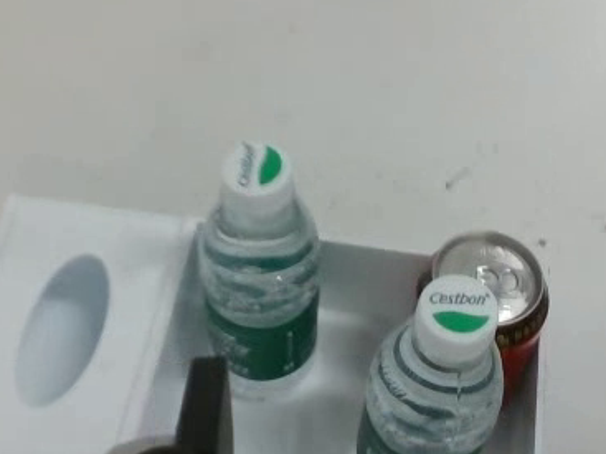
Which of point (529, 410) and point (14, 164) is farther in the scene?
point (14, 164)

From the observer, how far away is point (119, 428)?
0.477m

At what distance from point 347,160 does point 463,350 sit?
303 millimetres

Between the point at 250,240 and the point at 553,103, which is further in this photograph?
the point at 553,103

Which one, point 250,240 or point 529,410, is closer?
point 250,240

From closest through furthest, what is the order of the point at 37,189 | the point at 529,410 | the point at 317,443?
the point at 529,410
the point at 317,443
the point at 37,189

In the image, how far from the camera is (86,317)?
588 mm

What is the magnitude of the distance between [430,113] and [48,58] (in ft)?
0.903

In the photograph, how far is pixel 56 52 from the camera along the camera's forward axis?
2.382 ft

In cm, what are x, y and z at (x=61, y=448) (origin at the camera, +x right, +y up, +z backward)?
(-11.4, -10.5, -47.1)

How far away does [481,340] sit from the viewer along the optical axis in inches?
15.25

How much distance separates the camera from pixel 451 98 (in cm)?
70.8

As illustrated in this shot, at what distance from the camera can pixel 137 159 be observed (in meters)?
0.672

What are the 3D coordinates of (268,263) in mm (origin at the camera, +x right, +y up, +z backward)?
(-16, -17, -457)

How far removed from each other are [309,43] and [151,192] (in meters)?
0.172

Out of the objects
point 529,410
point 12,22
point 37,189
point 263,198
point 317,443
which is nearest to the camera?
point 263,198

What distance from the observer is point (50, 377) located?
573 mm

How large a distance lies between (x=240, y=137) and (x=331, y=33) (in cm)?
11.8

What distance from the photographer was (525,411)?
1.677 ft

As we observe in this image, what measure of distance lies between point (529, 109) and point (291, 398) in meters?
0.279

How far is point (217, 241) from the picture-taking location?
458mm

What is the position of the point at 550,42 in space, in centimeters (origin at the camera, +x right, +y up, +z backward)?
(18.1, 13.5, -74.0)

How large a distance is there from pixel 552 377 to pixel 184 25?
1.208 ft
